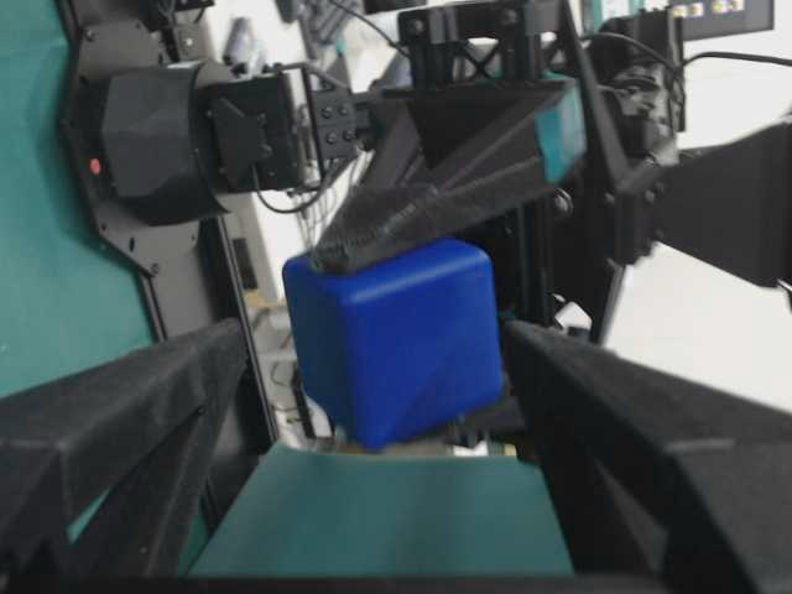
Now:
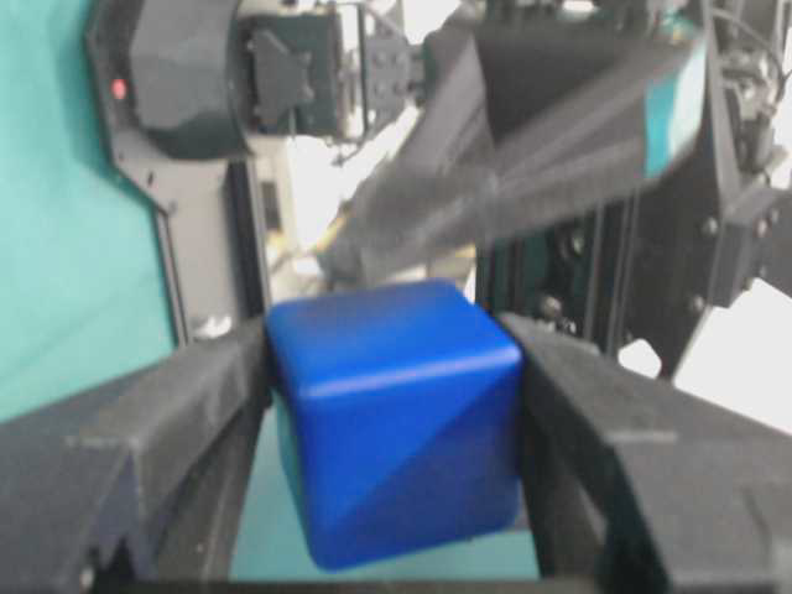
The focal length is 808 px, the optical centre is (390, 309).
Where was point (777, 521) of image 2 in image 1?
on the gripper
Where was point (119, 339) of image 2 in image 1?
hidden
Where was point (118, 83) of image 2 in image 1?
[94, 161]
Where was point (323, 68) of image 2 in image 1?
[278, 126]
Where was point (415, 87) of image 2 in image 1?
[362, 132]
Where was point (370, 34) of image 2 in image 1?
[316, 90]
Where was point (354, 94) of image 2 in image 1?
[308, 146]
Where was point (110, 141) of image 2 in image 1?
[92, 214]
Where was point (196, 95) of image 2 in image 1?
[165, 163]
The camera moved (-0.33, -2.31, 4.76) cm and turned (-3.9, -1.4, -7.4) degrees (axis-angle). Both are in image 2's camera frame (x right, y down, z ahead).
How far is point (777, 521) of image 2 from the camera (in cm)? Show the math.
In image 1: it moves with the camera, so can't triangulate
Estimated depth ≈ 7.8 cm
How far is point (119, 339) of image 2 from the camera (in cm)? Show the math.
In image 1: hidden, so can't triangulate
Estimated depth ≈ 58.0 cm
